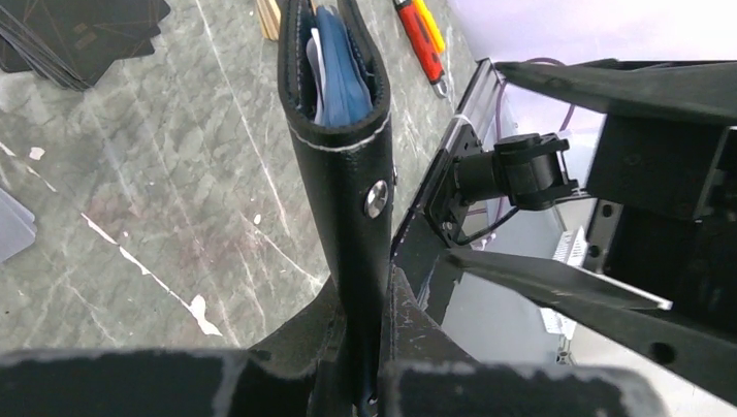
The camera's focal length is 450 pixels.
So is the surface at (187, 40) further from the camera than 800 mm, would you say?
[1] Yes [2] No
2
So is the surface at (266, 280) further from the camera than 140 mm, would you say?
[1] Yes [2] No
1
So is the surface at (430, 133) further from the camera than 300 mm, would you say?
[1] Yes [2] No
1
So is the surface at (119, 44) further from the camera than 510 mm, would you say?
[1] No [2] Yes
1
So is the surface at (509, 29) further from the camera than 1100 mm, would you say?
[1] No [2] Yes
1
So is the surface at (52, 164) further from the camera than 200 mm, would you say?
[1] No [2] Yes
2
